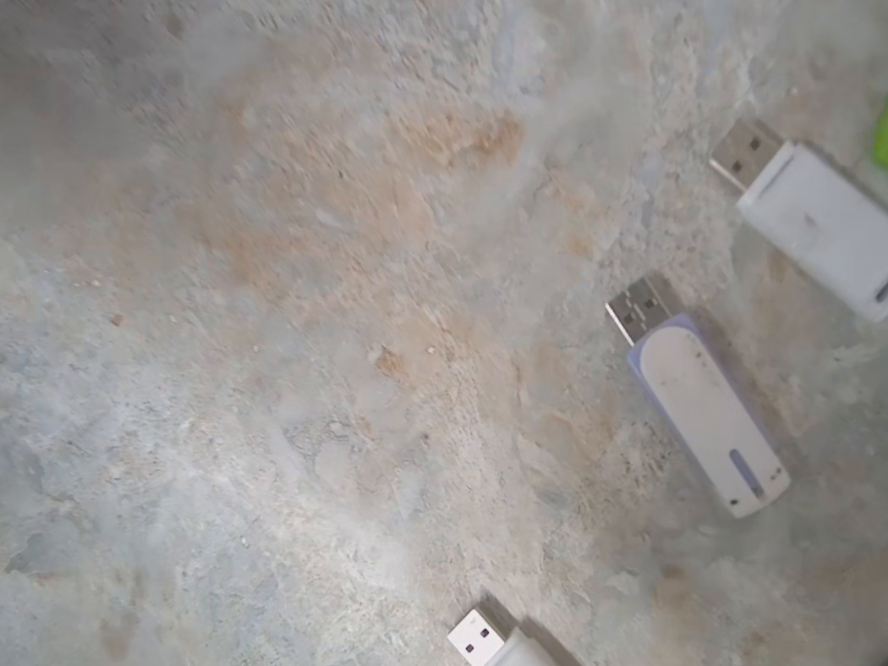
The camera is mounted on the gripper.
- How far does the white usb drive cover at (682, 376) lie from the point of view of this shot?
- 14.1 cm
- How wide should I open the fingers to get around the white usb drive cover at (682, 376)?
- 1.7 cm
